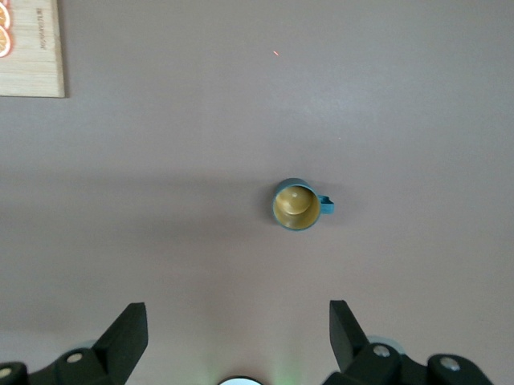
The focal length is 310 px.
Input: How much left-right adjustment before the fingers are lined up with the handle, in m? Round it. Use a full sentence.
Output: The left/right displacement of the handle relative to the tool tip is 0.13 metres right.
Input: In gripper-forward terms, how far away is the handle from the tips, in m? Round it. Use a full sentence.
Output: Looking down the gripper's axis, the fingertips are behind the handle by 0.37 metres.
